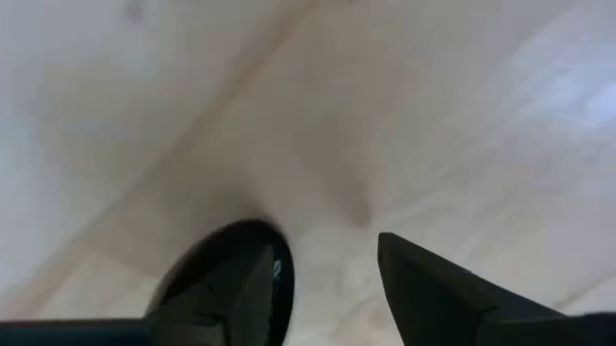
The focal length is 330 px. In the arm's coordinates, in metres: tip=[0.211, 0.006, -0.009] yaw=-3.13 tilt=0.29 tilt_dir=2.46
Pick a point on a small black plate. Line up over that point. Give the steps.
Small black plate: at (232, 238)
Where the gripper would land: (317, 234)
Gap right in the picture: about -0.029 m
Gap up in the picture: about 0.005 m
Picture right, in the arm's axes = (cos(yaw), sin(yaw)) = (cos(-3.13), sin(-3.13)) = (-1.000, -0.012)
Picture up, in the arm's axes = (-sin(yaw), cos(yaw)) = (0.012, -1.000)
Move = gap right * picture right + gap up * picture up = -0.029 * (-1.000, -0.012) + 0.005 * (0.012, -1.000) = (0.029, -0.005) m
New position = tip + move = (0.211, 0.006) + (0.029, -0.005) = (0.240, 0.001) m
Length of the move = sqrt(0.029^2 + (-0.005)^2) = 0.029 m
Lined up to begin with (within 0.02 m)? 0.029 >= 0.02, so no
